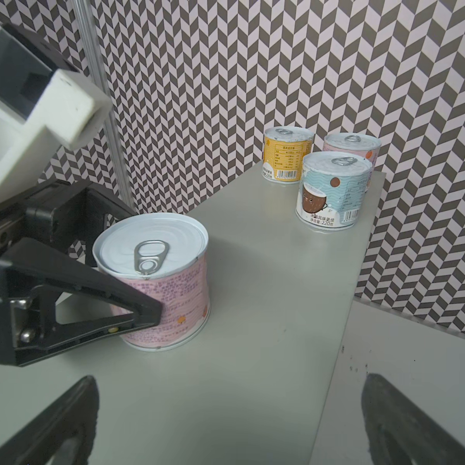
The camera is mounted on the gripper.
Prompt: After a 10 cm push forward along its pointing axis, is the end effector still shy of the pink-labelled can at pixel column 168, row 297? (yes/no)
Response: No.

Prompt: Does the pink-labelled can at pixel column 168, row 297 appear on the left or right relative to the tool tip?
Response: Left.

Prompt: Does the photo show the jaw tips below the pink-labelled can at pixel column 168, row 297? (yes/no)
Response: Yes.

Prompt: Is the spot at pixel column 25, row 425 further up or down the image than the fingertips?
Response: Down.

